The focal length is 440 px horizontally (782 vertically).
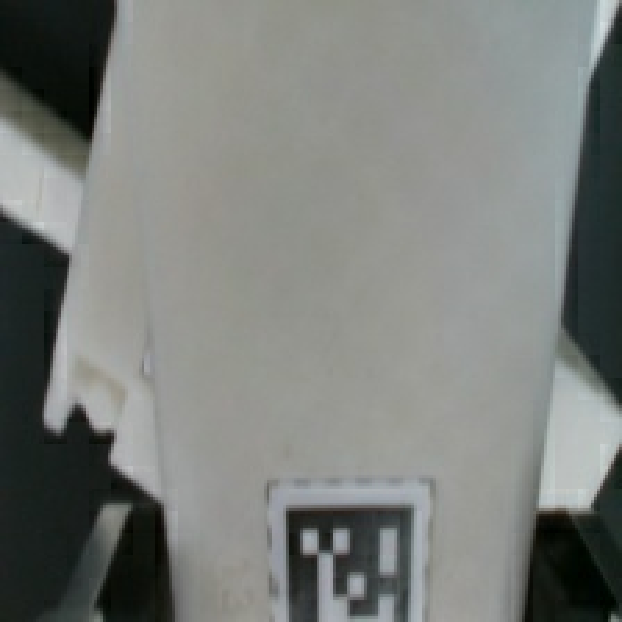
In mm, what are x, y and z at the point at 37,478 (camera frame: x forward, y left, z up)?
(255, 161, -56)

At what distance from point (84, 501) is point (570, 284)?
284mm

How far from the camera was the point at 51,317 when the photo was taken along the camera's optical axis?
0.766 ft

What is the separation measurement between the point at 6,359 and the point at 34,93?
87 millimetres

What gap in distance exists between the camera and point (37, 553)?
0.266 m

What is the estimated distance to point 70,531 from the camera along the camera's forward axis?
0.263m

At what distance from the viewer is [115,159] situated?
0.114 m

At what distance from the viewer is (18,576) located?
26.9cm

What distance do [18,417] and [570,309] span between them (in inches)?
12.16

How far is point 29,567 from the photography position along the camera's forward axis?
0.878 feet

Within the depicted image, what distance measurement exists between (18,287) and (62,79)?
0.069 metres

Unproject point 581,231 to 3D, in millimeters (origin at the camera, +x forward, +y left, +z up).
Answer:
(233, -141, 22)

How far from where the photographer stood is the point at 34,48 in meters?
0.206

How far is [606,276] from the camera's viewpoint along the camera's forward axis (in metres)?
0.240

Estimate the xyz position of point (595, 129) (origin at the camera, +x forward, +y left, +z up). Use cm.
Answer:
(22.2, -14.1, 5.0)

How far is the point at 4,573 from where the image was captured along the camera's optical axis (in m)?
0.268
